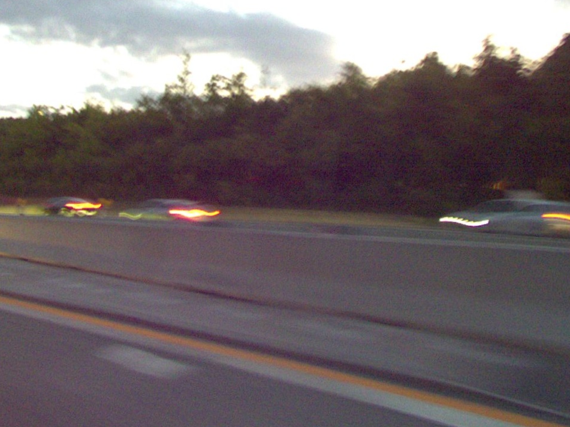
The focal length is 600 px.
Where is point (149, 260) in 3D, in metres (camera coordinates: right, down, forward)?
(-2.03, 0.69, 8.83)

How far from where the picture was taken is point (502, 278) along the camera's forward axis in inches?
219

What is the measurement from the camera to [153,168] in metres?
53.5

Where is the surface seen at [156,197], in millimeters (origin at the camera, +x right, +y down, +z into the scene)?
(-11267, -1343, 51215)

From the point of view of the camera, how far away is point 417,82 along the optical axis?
1501 inches

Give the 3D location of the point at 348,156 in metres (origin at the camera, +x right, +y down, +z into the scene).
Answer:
(4.13, -3.68, 40.02)

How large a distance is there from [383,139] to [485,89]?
7.95 m

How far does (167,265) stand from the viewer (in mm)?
8514

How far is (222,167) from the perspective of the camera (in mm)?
47408

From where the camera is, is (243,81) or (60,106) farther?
(60,106)

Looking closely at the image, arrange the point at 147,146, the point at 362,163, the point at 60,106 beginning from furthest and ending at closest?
the point at 60,106, the point at 147,146, the point at 362,163

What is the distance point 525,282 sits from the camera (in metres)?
5.46

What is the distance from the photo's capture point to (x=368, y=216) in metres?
36.7

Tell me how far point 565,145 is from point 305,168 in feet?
52.7

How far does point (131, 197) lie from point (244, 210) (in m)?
15.8

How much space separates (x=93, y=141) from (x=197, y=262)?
59.6 meters

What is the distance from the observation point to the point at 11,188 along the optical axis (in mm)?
64623

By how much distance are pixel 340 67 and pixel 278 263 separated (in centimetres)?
4750

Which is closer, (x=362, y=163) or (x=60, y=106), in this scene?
(x=362, y=163)

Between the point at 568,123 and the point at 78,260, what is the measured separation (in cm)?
2808

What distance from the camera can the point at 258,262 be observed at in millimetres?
7444

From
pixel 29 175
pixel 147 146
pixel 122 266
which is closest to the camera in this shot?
pixel 122 266

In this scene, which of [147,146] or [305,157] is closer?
[305,157]
